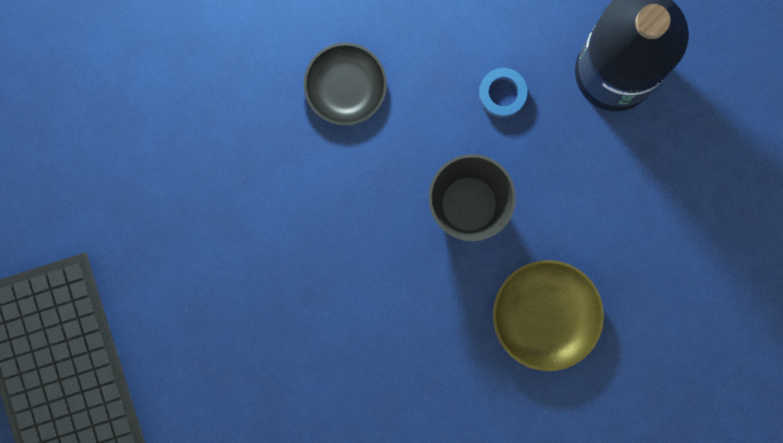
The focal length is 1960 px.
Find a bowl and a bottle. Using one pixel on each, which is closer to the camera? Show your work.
Bowl: at (548, 315), depth: about 209.5 cm
Bottle: at (631, 52), depth: about 185.3 cm
Depths: 185.3 < 209.5
Closer to the camera: bottle
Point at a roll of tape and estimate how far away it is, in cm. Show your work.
Position in the image: (514, 80)
Opposite edges: (503, 68), (503, 116)
Size in pixels = 116 - 68 = 48 px
Real size: about 5.2 cm
Distance from the camera = focal length * real size / size in pixels = 1960 * 5.2 / 48 = 212.3 cm
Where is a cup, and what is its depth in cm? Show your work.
Position in the image: (472, 197)
Opposite edges: (441, 167), (503, 228)
Size in pixels = sqrt((503 - 441)^2 + (228 - 167)^2) = 87 px
Real size: about 9.0 cm
Distance from the camera = focal length * real size / size in pixels = 1960 * 9.0 / 87 = 202.8 cm
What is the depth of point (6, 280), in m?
2.088
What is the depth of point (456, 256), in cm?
210.3
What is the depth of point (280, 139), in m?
2.113
